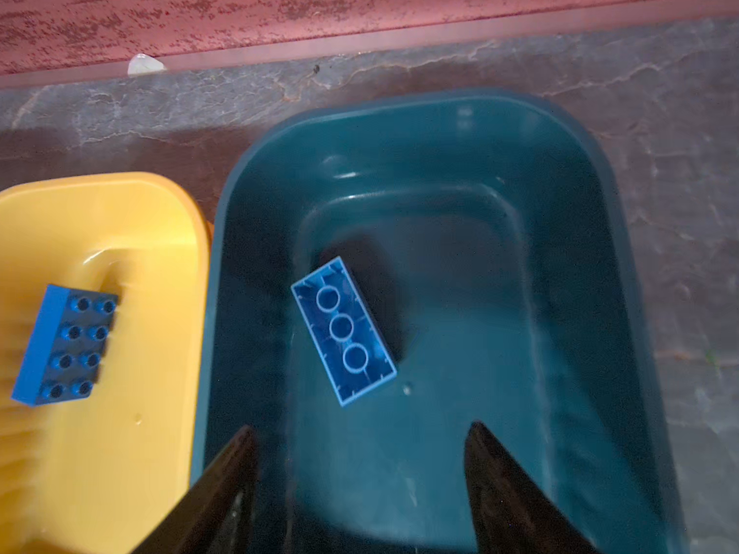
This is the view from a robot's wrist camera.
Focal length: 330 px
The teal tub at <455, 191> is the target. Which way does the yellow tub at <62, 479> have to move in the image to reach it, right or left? right
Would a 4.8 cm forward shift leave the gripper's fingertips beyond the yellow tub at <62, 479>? no
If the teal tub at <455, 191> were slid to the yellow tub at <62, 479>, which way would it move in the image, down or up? down
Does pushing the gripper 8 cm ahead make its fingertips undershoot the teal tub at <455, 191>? yes
